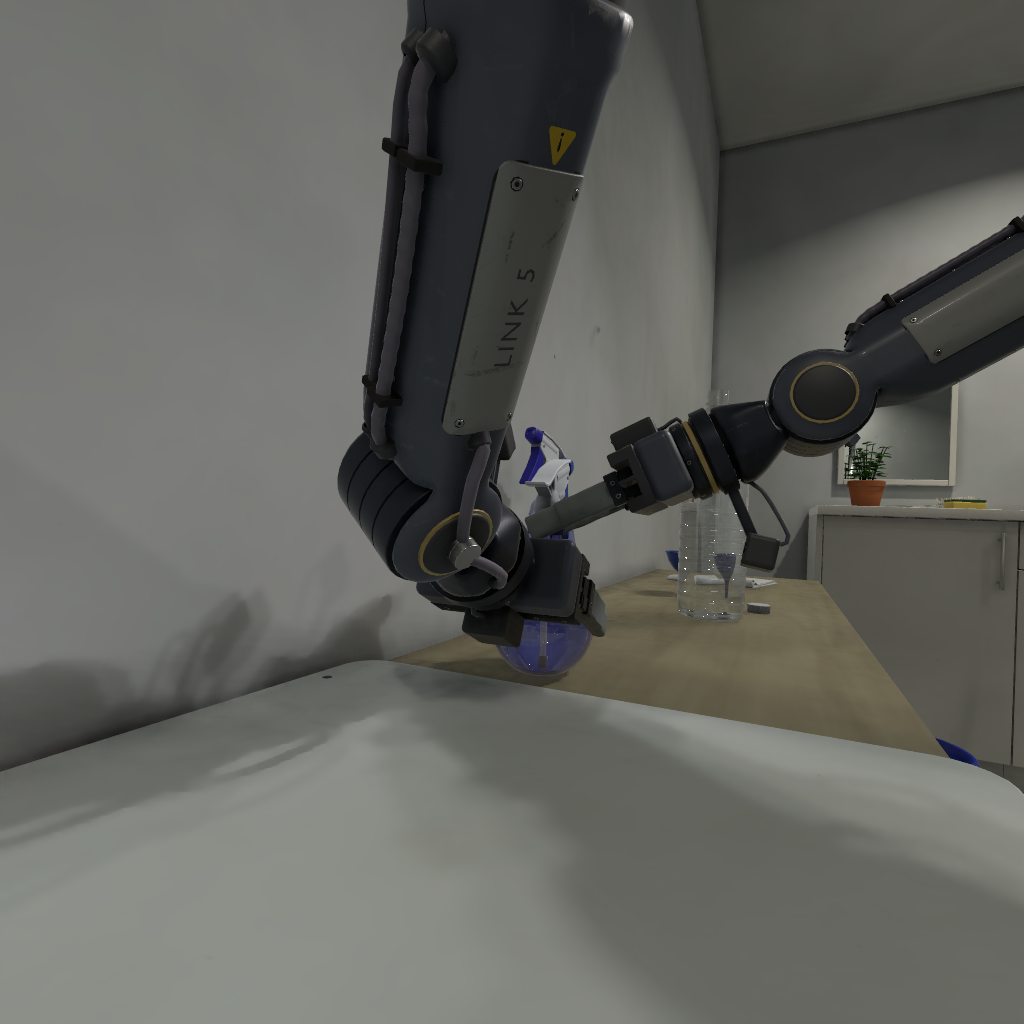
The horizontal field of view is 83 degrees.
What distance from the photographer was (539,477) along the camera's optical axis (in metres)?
0.481

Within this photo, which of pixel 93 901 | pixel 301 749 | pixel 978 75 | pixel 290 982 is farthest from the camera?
pixel 978 75

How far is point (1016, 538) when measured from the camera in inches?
67.96

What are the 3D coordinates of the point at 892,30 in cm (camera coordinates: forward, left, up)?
(198.8, -130.6, 165.2)

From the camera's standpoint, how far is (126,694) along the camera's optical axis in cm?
30.4

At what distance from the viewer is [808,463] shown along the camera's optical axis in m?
2.483

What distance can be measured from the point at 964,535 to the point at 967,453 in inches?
26.68

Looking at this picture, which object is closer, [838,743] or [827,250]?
[838,743]

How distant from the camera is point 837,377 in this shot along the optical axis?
0.391 metres

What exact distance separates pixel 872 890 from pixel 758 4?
8.474 feet

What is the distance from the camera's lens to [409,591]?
1.752 feet

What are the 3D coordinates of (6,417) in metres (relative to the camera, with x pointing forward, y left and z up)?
(0.253, 0.220, 0.041)

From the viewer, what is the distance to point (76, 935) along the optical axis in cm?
15.6

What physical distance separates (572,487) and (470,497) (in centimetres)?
69.6

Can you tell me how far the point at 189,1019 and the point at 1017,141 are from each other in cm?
326.7

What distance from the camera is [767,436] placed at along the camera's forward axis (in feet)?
1.341

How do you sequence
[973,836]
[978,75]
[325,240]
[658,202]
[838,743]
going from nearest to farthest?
1. [973,836]
2. [838,743]
3. [325,240]
4. [658,202]
5. [978,75]

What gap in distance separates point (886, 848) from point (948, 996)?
0.073m

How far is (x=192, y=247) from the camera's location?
1.078 ft

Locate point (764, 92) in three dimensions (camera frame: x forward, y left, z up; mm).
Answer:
(2295, -1000, 1662)

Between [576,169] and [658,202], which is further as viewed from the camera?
[658,202]

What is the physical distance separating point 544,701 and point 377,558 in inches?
7.77

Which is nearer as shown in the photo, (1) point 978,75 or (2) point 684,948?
(2) point 684,948
